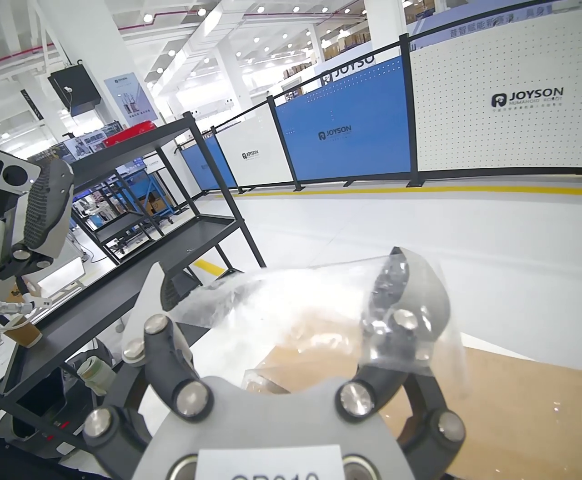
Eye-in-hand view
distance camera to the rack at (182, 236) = 82.1 centimetres
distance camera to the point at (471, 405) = 16.3 centimetres
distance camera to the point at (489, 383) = 17.1 centimetres
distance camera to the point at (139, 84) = 237.7 centimetres
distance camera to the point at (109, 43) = 211.8 centimetres
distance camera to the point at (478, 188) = 166.9 centimetres
